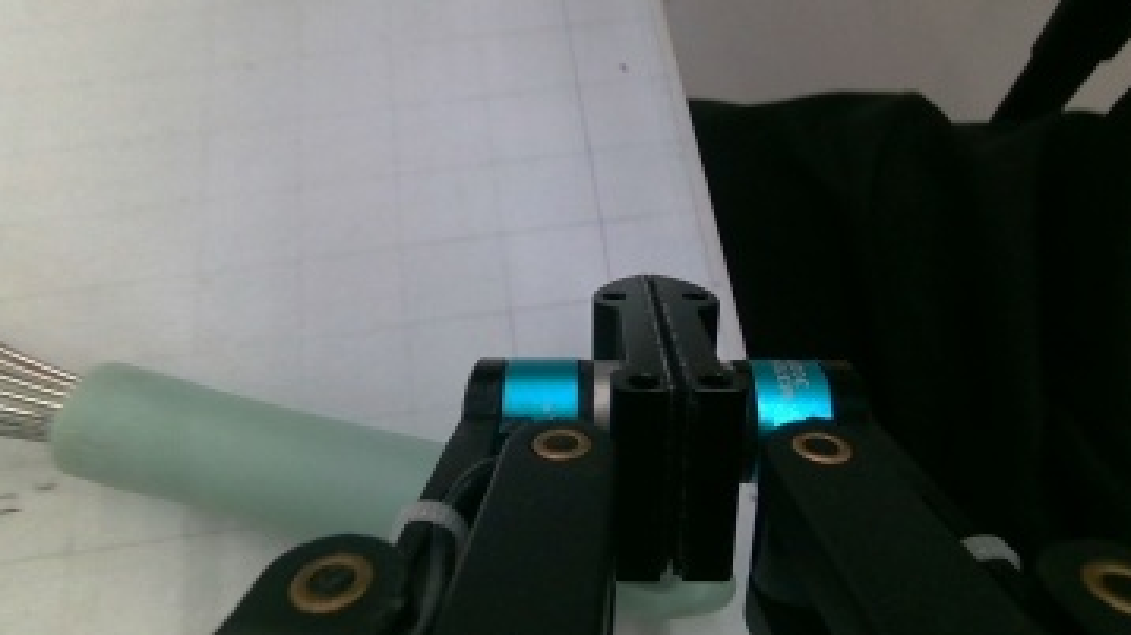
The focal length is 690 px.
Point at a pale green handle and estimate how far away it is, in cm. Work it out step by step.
Pixel: (156, 437)
Opposite edges: (228, 509), (255, 402)
Apparent span = √((255 - 228)² + (509 - 402)²) = 110 px
Actual span ≈ 2.0 cm
Distance = focal length × actual span / apparent span = 690 × 2.0 / 110 = 12.5 cm
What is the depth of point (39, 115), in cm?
17.5
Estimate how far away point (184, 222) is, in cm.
16.5
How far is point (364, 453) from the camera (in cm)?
12.8
